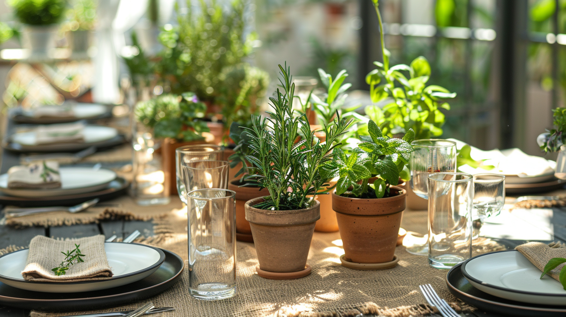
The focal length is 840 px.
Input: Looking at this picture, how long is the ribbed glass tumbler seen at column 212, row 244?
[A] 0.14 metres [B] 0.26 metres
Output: [A]
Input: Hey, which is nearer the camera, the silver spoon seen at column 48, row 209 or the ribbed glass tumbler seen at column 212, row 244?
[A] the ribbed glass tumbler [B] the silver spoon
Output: [A]
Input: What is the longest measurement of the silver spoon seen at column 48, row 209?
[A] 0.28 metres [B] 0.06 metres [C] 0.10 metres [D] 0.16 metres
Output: [D]
